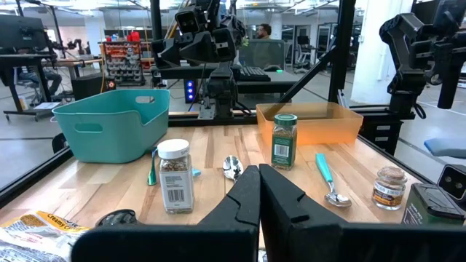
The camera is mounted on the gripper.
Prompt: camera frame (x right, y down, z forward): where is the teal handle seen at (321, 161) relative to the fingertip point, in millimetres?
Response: [167, 38, 374]

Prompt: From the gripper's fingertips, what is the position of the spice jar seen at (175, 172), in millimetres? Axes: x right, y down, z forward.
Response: [-94, 36, 225]

